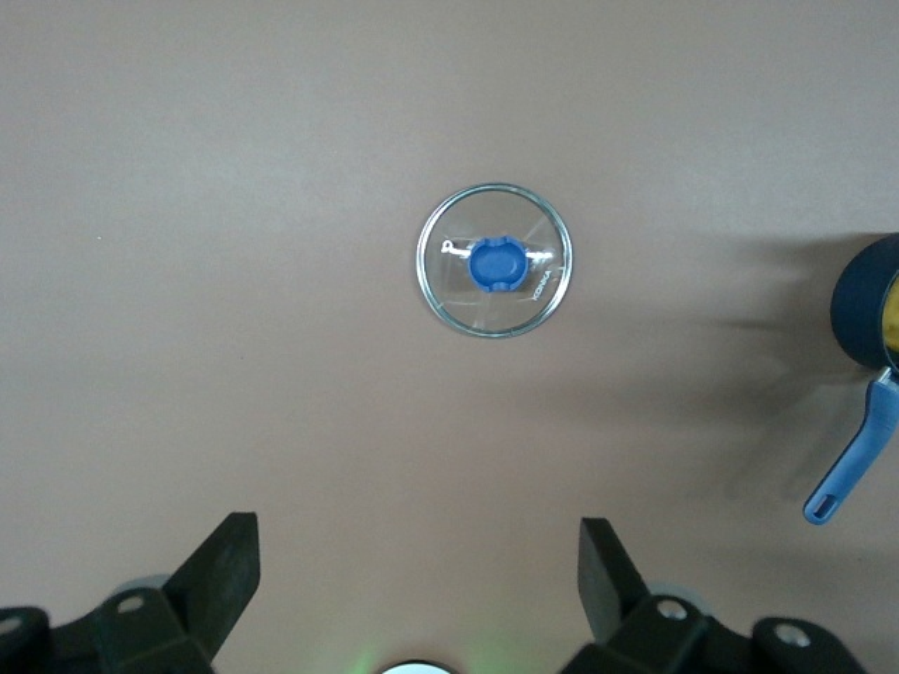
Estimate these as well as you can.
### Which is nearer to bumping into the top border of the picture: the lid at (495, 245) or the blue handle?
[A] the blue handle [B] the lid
[B]

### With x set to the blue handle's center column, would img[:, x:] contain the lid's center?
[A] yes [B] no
[B]

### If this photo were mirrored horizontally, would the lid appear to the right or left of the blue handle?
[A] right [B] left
[A]

